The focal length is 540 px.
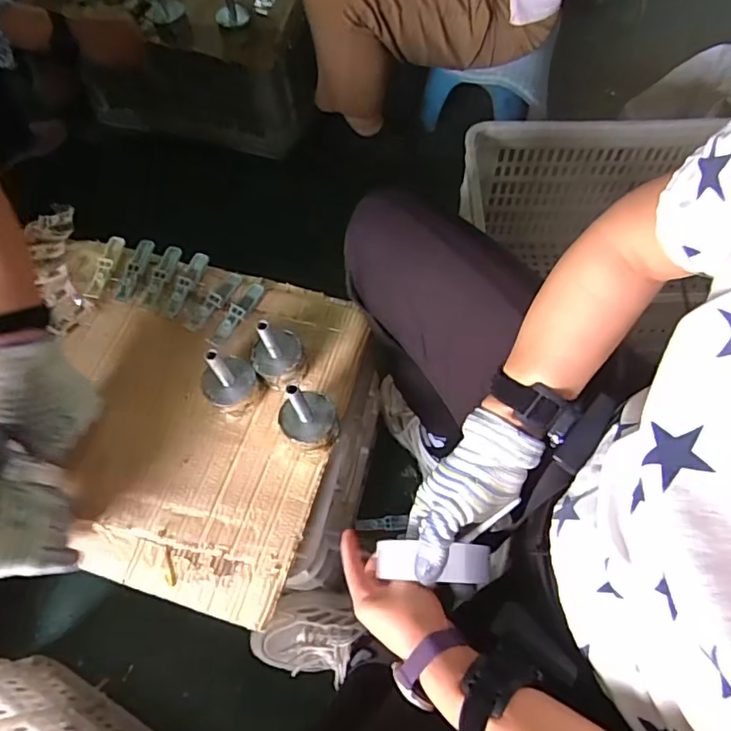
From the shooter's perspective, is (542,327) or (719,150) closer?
(719,150)

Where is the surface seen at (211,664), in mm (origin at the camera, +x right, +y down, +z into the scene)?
(-221, 430, 788)

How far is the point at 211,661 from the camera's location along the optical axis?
0.790 metres

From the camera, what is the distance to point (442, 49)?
45.00 inches

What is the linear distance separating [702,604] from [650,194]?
0.951ft

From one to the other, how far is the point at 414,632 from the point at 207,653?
1.596 ft

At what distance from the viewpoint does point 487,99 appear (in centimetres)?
139.3

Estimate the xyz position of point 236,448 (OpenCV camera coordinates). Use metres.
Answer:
(-0.151, 0.097, 0.636)

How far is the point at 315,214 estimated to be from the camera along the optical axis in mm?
1628

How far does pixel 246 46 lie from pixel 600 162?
0.748 metres

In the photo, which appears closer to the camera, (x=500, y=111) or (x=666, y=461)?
(x=666, y=461)

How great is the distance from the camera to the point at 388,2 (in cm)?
99.9

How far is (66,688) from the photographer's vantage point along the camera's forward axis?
2.516 feet

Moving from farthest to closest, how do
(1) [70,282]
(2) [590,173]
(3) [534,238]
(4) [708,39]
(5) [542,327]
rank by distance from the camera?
(4) [708,39] → (3) [534,238] → (2) [590,173] → (1) [70,282] → (5) [542,327]

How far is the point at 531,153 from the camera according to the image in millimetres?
979

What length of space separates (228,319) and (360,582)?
0.377 m

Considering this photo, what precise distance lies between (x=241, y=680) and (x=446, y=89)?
1.320 meters

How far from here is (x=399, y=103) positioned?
1.347 m

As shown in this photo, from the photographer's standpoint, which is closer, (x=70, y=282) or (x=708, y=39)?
(x=70, y=282)

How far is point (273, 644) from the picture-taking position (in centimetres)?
74.7

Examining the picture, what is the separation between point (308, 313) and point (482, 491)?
37.2cm

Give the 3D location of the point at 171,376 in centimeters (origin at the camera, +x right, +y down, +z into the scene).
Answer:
(-24.0, 1.3, 67.6)

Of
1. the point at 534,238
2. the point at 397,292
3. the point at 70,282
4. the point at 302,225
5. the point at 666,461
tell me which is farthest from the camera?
the point at 302,225
